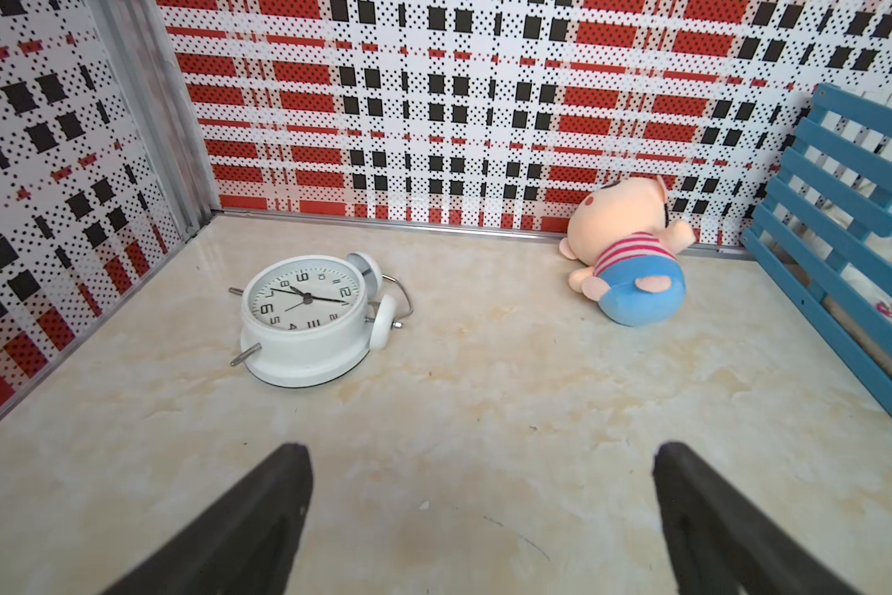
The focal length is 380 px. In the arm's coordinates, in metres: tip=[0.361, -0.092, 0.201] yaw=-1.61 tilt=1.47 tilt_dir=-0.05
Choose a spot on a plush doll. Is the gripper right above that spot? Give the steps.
Plush doll: at (630, 277)
Where the gripper would land: below the image
Gap right in the image ≈ 0.159 m
Gap up in the image ≈ 0.244 m
Image right, in the arm's axes = (cos(yaw), sin(yaw)) = (cos(-1.61), sin(-1.61)) = (-0.039, -0.999)
Image up, in the arm's axes = (-sin(yaw), cos(yaw)) = (0.999, -0.039)
Move = gap right * image right + gap up * image up = 0.159 * (-0.039, -0.999) + 0.244 * (0.999, -0.039) = (0.238, -0.168) m
Target = tip + move = (0.361, -0.092) + (0.238, -0.168) = (0.599, -0.260) m
Distance to move = sqrt(0.238^2 + (-0.168)^2) = 0.291 m
Lined up (within 0.02 m)? 0.291 >= 0.02, so no
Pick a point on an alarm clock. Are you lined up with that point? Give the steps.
Alarm clock: at (306, 320)
Where the gripper would land: below the image
Gap right in the image ≈ -0.130 m
Gap up in the image ≈ 0.188 m
Image right, in the arm's axes = (cos(yaw), sin(yaw)) = (cos(-1.61), sin(-1.61)) = (-0.039, -0.999)
Image up, in the arm's axes = (-sin(yaw), cos(yaw)) = (0.999, -0.039)
Move = gap right * image right + gap up * image up = -0.130 * (-0.039, -0.999) + 0.188 * (0.999, -0.039) = (0.193, 0.123) m
Target = tip + move = (0.361, -0.092) + (0.193, 0.123) = (0.554, 0.031) m
Distance to move = sqrt(0.193^2 + 0.123^2) = 0.229 m
Lined up (within 0.02 m)? 0.229 >= 0.02, so no
